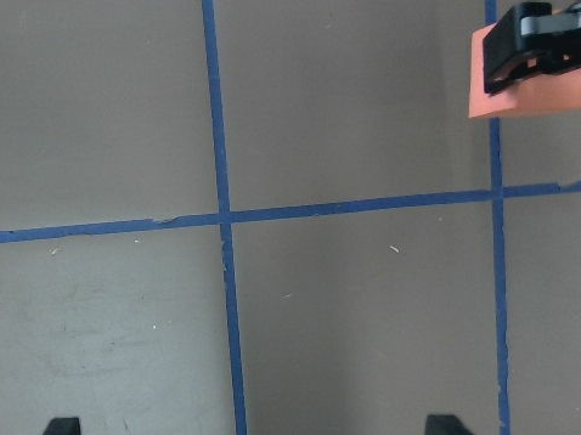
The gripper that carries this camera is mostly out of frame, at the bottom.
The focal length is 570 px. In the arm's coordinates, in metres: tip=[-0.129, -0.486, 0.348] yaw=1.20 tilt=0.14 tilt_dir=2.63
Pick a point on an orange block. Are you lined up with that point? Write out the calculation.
Orange block: at (543, 94)
Going straight down, the gripper lands at: (226, 306)
Offset right in the picture ≈ 0.188 m
Offset up in the picture ≈ 0.141 m
Picture right, in the arm's axes = (cos(yaw), sin(yaw)) = (cos(1.20), sin(1.20)) = (0.362, 0.932)
Picture up, in the arm's axes = (-sin(yaw), cos(yaw)) = (-0.932, 0.362)
Move = offset right × picture right + offset up × picture up = 0.188 × (0.362, 0.932) + 0.141 × (-0.932, 0.362) = (-0.063, 0.226) m
Target = tip + move = (-0.129, -0.486) + (-0.063, 0.226) = (-0.192, -0.260) m
Length of the move = √((-0.063)² + 0.226²) = 0.235 m
Lined up (within 0.02 m)? 0.235 ≥ 0.02, so no
